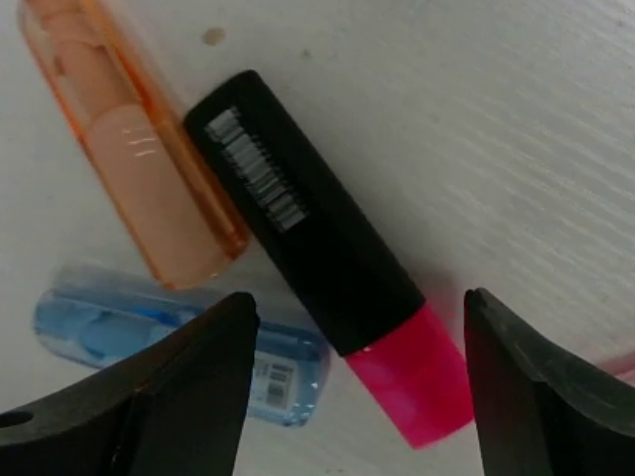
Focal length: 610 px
With the orange highlighter at pixel (133, 128) as the reference, the black-and-pink highlighter at pixel (318, 238) lies to the right in the picture.
For the orange highlighter at pixel (133, 128) versus the black-and-pink highlighter at pixel (318, 238) in the camera frame, the vertical direction is up.
